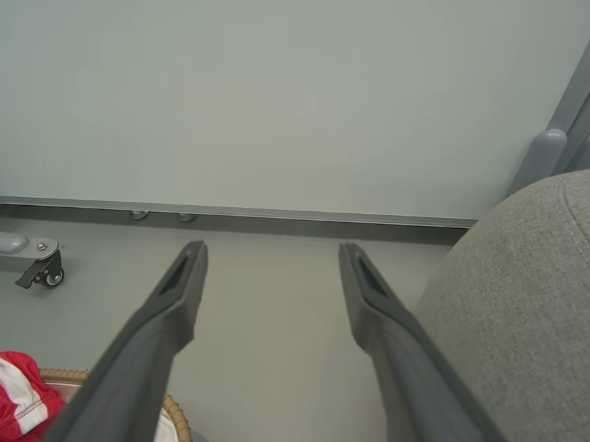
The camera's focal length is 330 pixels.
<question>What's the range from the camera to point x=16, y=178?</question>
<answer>0.562 metres.</answer>
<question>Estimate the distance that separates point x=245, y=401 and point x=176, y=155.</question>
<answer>0.367 metres.</answer>
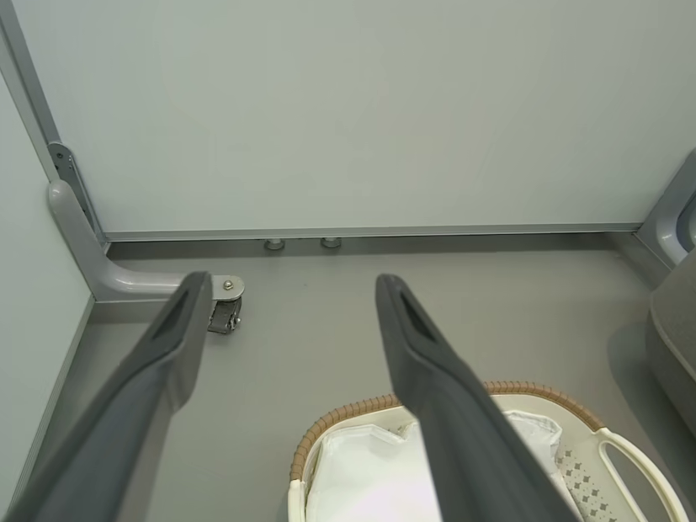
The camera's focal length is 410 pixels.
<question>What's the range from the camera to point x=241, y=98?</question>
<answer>0.509 metres.</answer>
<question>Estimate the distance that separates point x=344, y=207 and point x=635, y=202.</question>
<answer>0.497 metres.</answer>
